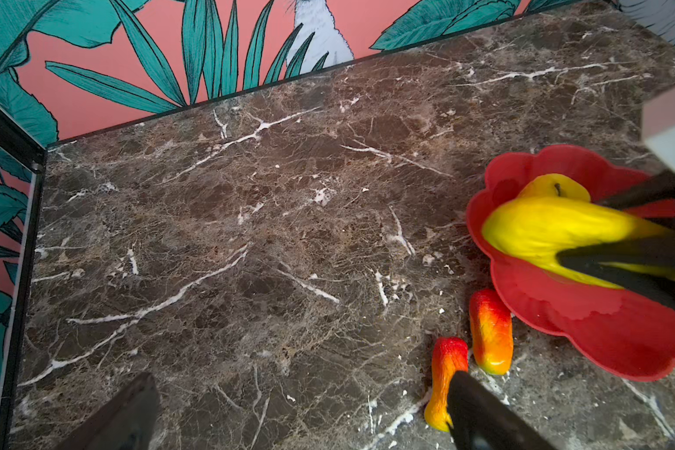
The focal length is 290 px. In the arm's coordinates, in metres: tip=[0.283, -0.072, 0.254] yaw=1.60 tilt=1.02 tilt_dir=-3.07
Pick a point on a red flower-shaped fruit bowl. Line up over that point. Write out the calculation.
Red flower-shaped fruit bowl: at (633, 336)
Where the gripper would land: (315, 407)
Error right in the image ≈ 0.310 m
Error up in the image ≈ 0.052 m
Image right, in the arm's axes = (cos(yaw), sin(yaw)) = (cos(1.60), sin(1.60)) = (-0.029, 1.000)
Image up, in the arm's axes = (-sin(yaw), cos(yaw)) = (-1.000, -0.029)
Move = error right × image right + error up × image up = 0.310 × (-0.029, 1.000) + 0.052 × (-1.000, -0.029) = (-0.061, 0.308) m
Goal = tip + move = (0.283, -0.072) + (-0.061, 0.308) = (0.222, 0.236) m
Distance to move = √((-0.061)² + 0.308²) = 0.314 m
Lined up already (within 0.02 m)? 0.314 ≥ 0.02, so no
